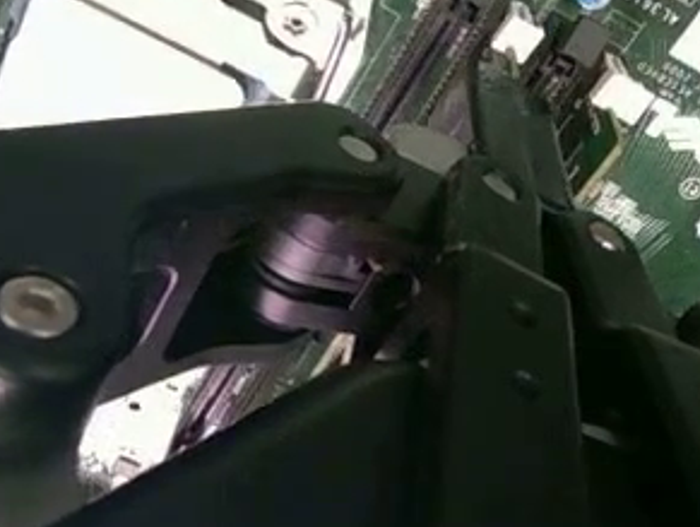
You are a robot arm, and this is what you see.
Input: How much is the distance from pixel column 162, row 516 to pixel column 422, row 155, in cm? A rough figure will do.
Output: Estimated: 8 cm.
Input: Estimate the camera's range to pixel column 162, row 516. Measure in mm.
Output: Approximately 68 mm.
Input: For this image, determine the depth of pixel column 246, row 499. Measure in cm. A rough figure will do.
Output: 7 cm.
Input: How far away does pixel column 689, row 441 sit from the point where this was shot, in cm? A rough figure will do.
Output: Looks like 9 cm.
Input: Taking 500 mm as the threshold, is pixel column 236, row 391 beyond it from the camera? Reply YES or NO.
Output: NO
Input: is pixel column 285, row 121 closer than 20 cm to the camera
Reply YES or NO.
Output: YES
